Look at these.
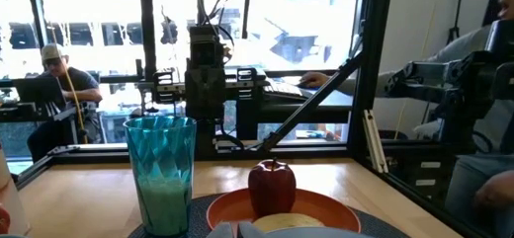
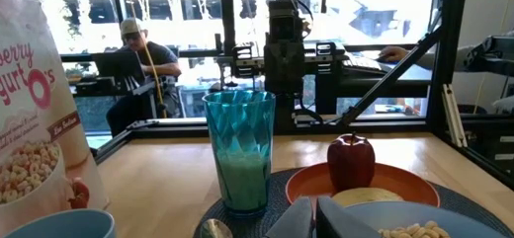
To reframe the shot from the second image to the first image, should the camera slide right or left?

Right.

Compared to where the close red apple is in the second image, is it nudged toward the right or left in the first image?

Left.

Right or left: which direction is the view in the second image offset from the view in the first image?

Left.

